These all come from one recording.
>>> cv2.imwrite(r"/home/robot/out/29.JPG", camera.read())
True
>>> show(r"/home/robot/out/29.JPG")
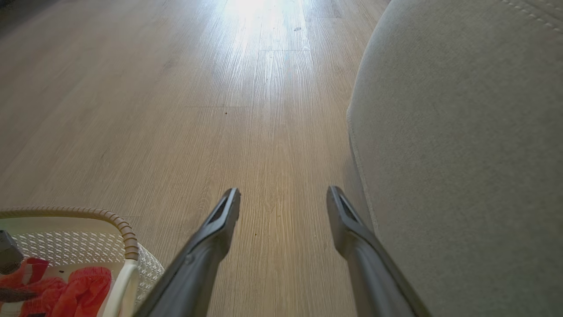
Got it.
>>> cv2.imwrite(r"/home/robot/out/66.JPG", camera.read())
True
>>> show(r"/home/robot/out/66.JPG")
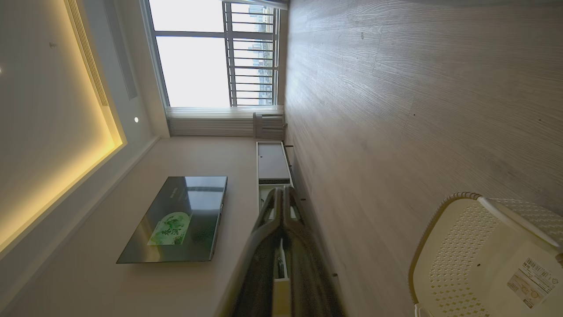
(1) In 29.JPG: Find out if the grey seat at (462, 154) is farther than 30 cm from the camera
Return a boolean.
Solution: False
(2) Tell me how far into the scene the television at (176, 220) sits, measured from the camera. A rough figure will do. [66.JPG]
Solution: Around 205 cm.
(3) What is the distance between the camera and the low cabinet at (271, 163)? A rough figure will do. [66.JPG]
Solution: Roughly 237 cm.
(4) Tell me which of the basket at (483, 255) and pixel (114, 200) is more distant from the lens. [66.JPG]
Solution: Pixel (114, 200).
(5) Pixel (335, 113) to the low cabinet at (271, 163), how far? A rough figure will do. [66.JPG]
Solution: The distance is about 116 cm.
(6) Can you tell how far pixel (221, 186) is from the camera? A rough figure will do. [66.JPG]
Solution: 250 cm.
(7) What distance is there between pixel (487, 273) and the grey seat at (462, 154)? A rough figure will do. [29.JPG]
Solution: About 7 cm, straight-line.
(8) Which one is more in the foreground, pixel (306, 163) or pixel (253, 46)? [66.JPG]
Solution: Pixel (306, 163).
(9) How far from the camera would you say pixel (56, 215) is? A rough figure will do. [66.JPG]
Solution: 205 cm from the camera.
